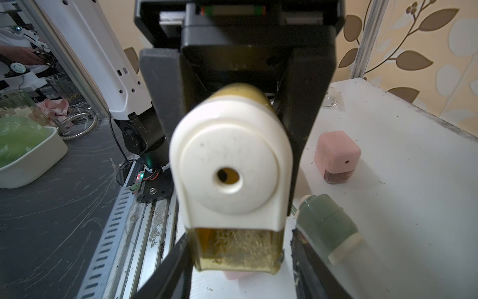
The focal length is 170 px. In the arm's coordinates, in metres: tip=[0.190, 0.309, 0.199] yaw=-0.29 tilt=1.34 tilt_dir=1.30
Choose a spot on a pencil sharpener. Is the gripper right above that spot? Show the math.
Pencil sharpener: pixel (230, 165)
Going straight down, the gripper lands at: (244, 242)
Offset right in the image ~ 0.001 m
Offset up in the image ~ -0.002 m
Image right, in the arm's axes = (cos(yaw), sin(yaw)) = (cos(-0.29), sin(-0.29)) = (0.958, -0.286)
Image up, in the arm's axes = (-sin(yaw), cos(yaw)) = (0.286, 0.958)
Move = offset right * image right + offset up * image up = 0.001 * (0.958, -0.286) + (-0.002) * (0.286, 0.958) = (0.000, -0.002) m
Goal = tip + move = (0.190, 0.309) + (0.000, -0.002) = (0.190, 0.307) m
Length of the move = sqrt(0.000**2 + (-0.002)**2) = 0.002 m
Lined up (within 0.02 m)? 0.002 < 0.02, so yes
